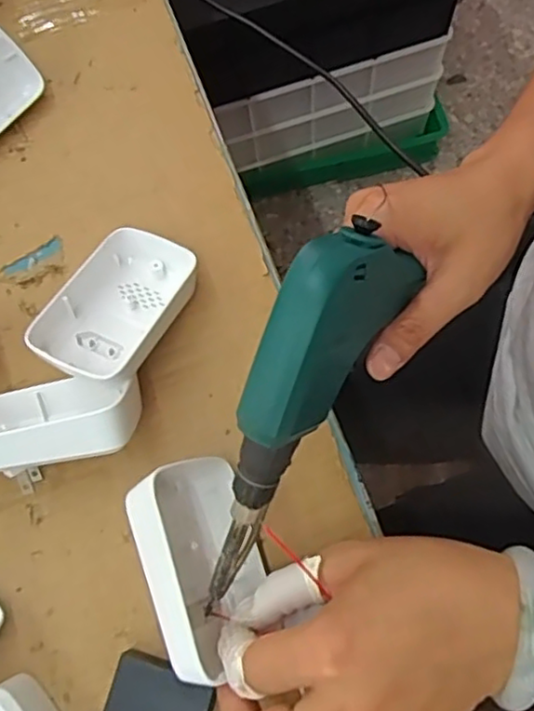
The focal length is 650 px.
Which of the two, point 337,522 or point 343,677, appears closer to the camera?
point 343,677

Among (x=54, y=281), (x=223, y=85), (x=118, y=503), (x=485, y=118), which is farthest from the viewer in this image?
(x=485, y=118)

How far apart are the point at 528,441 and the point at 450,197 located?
20.4 cm

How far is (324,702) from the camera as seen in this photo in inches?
9.85

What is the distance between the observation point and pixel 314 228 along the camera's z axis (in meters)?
1.24

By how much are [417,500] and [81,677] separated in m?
0.32

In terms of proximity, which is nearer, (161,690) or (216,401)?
(161,690)

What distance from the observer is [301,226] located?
1.23m

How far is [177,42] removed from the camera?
44.5cm

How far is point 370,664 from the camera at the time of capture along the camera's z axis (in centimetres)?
24.7

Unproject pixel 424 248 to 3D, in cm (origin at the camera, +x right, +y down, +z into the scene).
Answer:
(7.6, -5.2, 30.6)

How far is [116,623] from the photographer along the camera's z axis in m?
0.34

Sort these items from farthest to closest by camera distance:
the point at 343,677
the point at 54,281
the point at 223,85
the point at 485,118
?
the point at 485,118
the point at 223,85
the point at 54,281
the point at 343,677

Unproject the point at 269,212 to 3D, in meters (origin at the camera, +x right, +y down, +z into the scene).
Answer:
(0.005, -0.279, 1.235)

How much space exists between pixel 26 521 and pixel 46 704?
0.09 metres

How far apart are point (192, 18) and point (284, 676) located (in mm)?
804

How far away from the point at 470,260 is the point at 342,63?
78.4 centimetres

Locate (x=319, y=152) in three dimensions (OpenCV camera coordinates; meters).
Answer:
(0.098, -0.378, 1.165)

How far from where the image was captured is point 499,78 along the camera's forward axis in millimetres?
1275

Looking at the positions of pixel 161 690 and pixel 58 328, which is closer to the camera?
pixel 161 690

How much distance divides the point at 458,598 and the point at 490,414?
0.23m

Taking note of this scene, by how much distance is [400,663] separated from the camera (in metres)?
0.25

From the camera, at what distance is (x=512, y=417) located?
1.461ft
